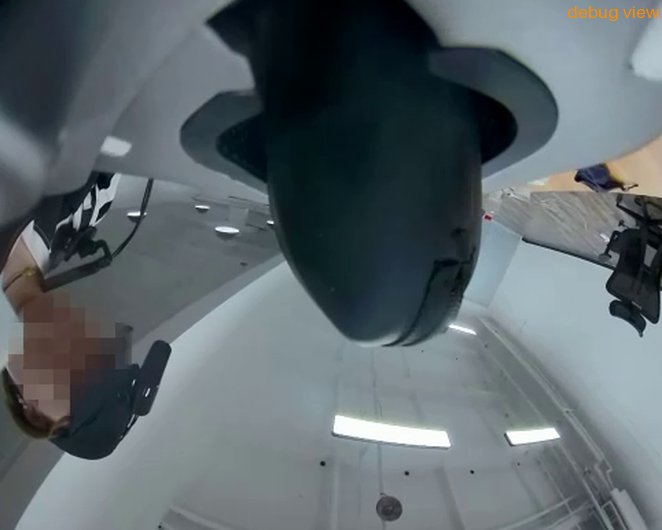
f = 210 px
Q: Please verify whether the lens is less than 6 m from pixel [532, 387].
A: Yes.
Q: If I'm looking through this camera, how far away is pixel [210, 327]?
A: Around 1.7 m.
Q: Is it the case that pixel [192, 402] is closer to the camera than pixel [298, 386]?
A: Yes.
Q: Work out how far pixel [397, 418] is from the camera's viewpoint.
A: Around 2.5 m.
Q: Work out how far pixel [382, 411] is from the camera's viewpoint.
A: Around 2.6 m.
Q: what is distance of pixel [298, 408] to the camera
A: Around 2.4 m.
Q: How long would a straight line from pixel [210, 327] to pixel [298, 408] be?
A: Around 1.6 m.
